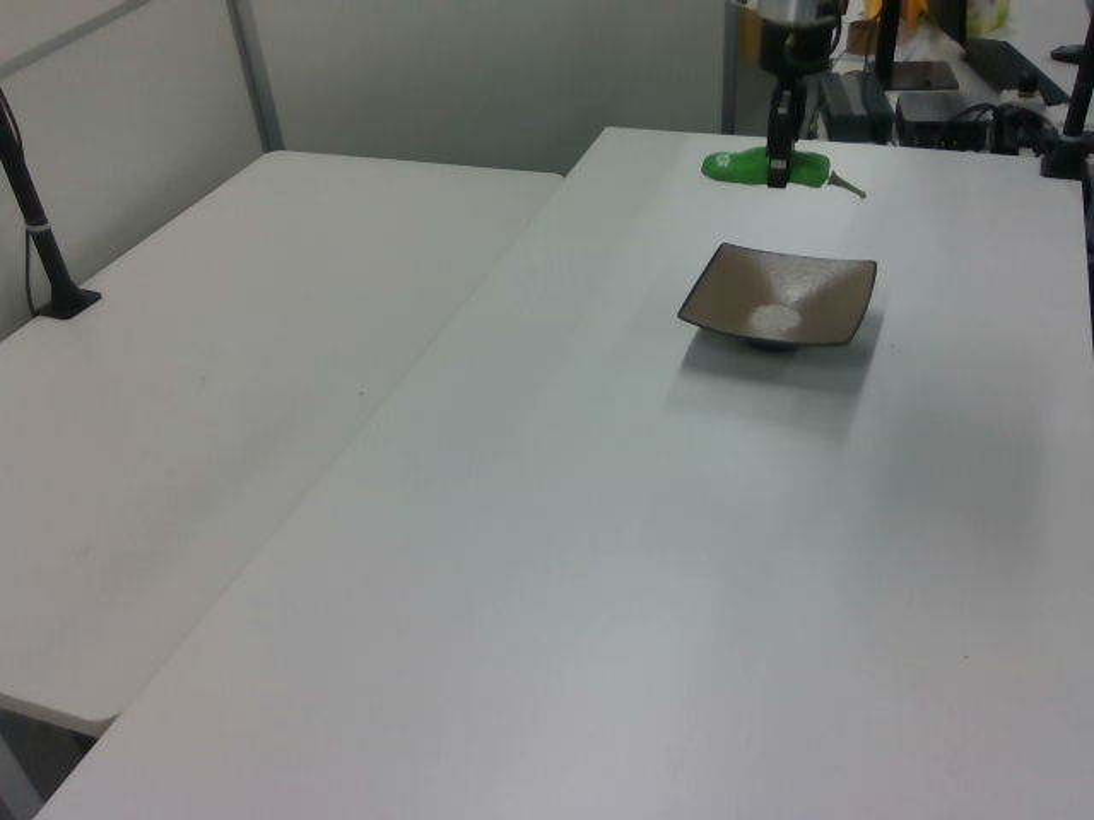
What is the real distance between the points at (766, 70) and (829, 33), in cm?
7.3
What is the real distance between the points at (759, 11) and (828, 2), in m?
0.07
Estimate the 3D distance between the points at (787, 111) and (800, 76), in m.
0.04
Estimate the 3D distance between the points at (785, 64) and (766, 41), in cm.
3.2
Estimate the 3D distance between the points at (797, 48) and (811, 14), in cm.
3.7
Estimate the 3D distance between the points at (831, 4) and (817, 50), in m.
0.05
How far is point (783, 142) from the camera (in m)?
1.20
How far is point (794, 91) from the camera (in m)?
1.11
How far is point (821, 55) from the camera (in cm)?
109.8
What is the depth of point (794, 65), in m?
1.10
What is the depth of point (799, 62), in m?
1.10
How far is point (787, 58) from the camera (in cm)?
109.7
